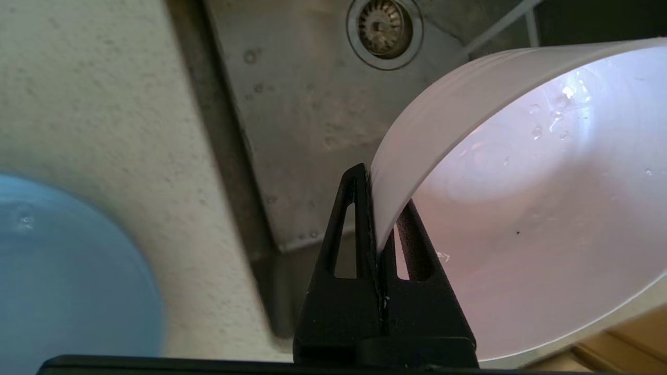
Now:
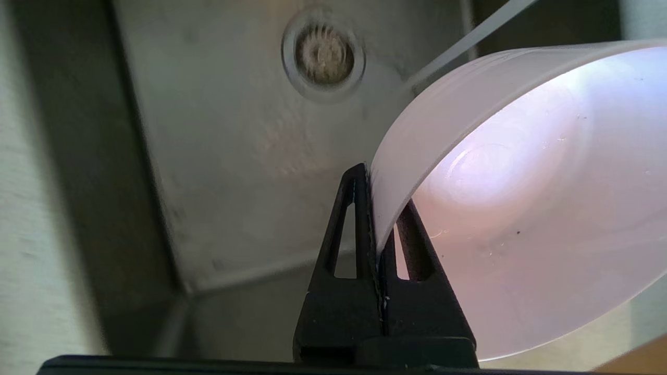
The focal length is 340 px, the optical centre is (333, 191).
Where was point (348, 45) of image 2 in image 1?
[407, 15]
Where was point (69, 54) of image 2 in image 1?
[196, 47]
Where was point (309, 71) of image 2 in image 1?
[371, 43]
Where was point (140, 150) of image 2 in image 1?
[234, 128]
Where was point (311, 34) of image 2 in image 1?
[373, 7]
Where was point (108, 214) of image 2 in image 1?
[233, 176]
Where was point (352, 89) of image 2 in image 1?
[412, 58]
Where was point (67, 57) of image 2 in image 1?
[195, 49]
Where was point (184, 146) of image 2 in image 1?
[268, 122]
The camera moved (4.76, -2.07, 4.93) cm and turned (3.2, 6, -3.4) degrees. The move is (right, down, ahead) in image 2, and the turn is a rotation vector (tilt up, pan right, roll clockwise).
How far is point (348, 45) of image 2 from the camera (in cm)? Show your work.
Same point in image 1: (407, 15)
Lens distortion: small
With the camera's turn undone = (407, 15) rotated by (-3.2, -6, 3.4) degrees = (378, 45)
Shift in x = 378 - 348 = 30 px
Pixels from centre = 378 - 333 = 45 px
Depth = (focal length × move right - pixels from centre × move ahead) / shift = (340 × 4.76 - 45 × 4.93) / 30 = (1618.4 - 221.85) / 30 = 1396.55 / 30 = 46.6 cm
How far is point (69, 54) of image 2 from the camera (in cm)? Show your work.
Same point in image 1: (196, 47)
Lens distortion: small
With the camera's turn undone = (196, 47) rotated by (-3.2, -6, 3.4) degrees = (165, 54)
Shift in x = 165 - 69 = 96 px
Pixels from centre = 165 - 333 = -168 px
Depth = (focal length × move right - pixels from centre × move ahead) / shift = (340 × 4.76 - (-168) × 4.93) / 96 = (1618.4 - (-828.24)) / 96 = 2446.64 / 96 = 25.5 cm
